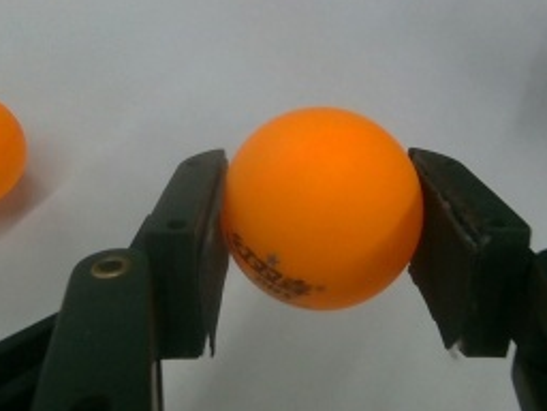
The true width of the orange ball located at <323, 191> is 0.032 metres.
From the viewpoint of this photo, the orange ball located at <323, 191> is 0.067 metres away.
